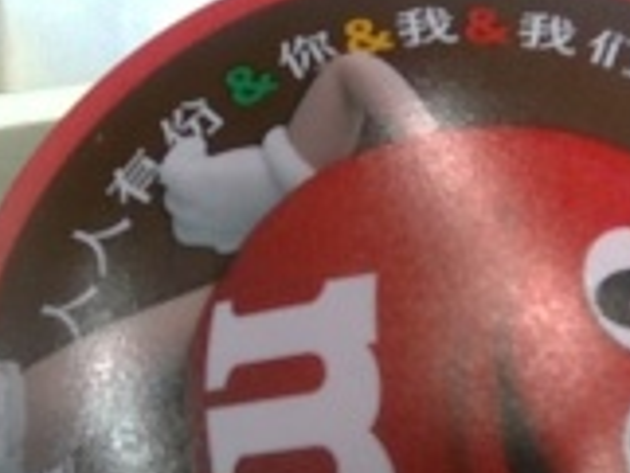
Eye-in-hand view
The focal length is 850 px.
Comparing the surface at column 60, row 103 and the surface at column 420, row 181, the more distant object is the surface at column 60, row 103.
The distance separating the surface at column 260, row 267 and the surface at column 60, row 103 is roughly 6.6cm.
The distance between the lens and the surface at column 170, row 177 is 4.7cm.
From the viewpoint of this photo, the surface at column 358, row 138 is 4.8cm away.
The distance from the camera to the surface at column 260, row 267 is 4.6cm.
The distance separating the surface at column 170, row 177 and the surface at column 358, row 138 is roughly 1.1cm.
